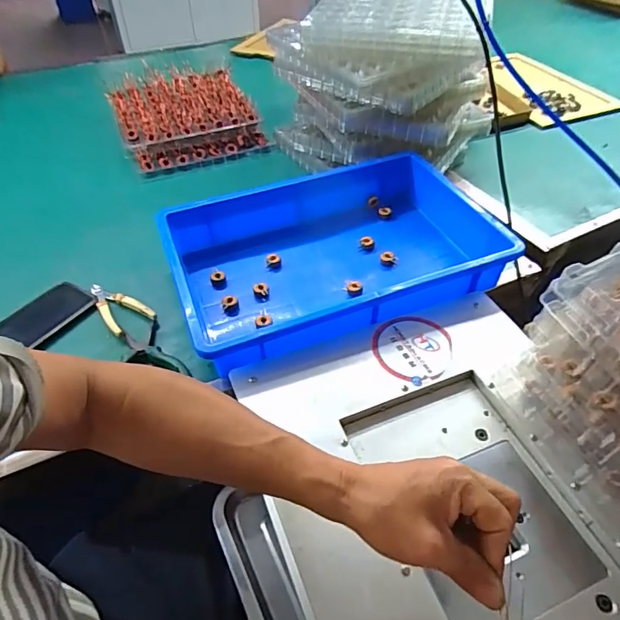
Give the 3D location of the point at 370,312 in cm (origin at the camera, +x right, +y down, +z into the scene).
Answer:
(7.3, 0.3, 55.2)

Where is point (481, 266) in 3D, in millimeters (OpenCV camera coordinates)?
(216, -55, 580)

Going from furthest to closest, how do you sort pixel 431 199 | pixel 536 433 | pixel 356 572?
pixel 431 199 > pixel 536 433 > pixel 356 572

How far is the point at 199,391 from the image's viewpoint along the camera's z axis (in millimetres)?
378

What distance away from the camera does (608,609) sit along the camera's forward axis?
37.7 cm

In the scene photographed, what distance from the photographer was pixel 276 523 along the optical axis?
558 mm

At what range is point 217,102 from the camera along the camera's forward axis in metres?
0.971

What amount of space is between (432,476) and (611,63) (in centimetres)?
144.2

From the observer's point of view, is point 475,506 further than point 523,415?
No

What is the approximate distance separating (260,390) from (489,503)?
26.9 centimetres

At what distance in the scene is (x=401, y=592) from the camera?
37.5cm

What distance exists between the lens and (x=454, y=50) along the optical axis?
0.687 meters

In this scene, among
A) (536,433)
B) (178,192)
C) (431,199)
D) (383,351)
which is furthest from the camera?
(178,192)

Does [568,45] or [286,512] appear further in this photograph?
[568,45]

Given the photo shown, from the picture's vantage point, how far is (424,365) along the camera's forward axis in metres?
0.530

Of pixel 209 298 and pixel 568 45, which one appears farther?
pixel 568 45

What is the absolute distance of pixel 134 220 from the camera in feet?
2.545

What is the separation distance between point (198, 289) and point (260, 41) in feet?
3.246

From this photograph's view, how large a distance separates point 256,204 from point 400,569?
21.11 inches

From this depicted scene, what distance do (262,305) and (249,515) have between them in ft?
0.889

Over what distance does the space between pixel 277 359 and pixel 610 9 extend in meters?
1.772

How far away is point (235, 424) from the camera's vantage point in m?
0.361

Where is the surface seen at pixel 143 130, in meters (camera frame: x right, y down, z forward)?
(-0.325, -0.350, 0.898)
